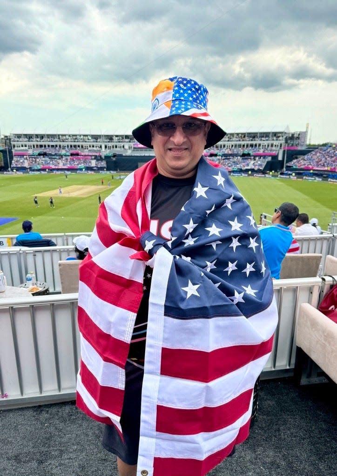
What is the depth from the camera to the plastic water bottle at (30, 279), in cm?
473.4
